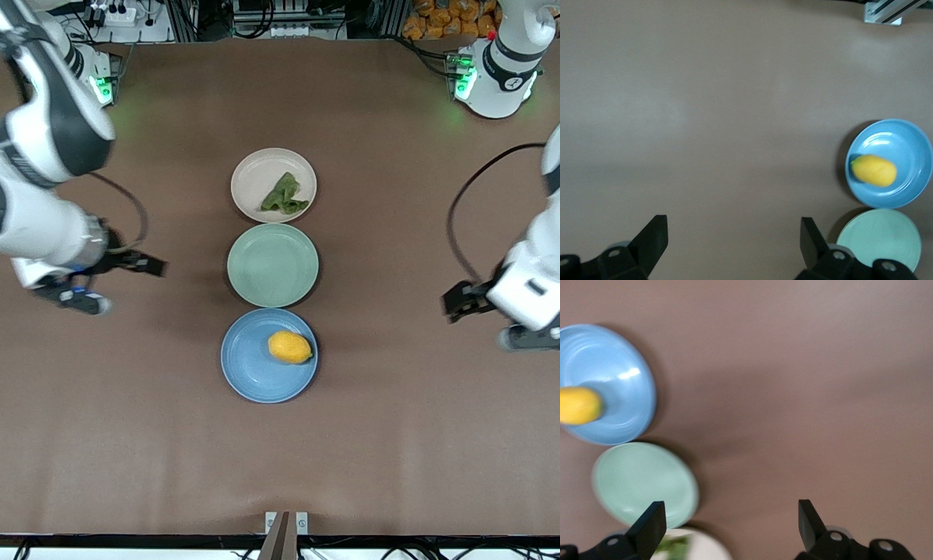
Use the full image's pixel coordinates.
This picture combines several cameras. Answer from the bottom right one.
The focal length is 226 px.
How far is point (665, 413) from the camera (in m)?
0.391
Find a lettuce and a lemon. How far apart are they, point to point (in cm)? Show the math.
Lettuce: pixel (674, 546), depth ≈ 45.5 cm
Lemon: pixel (578, 406), depth ≈ 34.2 cm
Gap in the image plane ≈ 29.8 cm
Depth gap = 45.5 - 34.2 = 11.3 cm
Straight-line distance = √(gap in the image plane² + depth gap²) = √(29.8² + 11.3²) = 31.9 cm
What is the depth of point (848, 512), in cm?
42.3
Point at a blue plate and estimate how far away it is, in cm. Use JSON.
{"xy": [612, 379], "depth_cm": 36.9}
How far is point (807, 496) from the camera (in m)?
0.419
